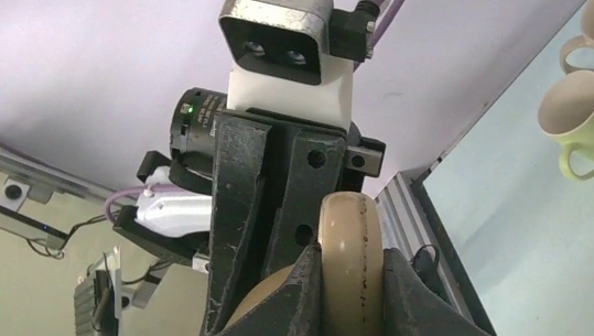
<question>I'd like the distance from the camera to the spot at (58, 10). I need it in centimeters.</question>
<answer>~72.2 centimeters</answer>
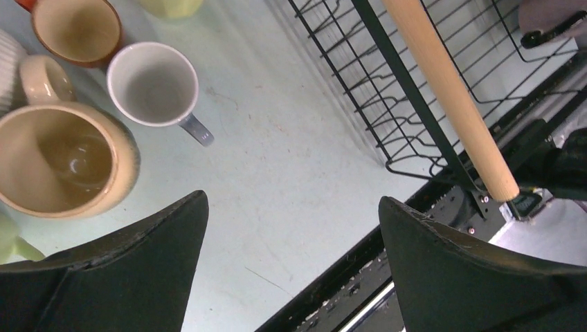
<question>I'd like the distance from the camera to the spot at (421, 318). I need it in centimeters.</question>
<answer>~9.9 centimeters</answer>
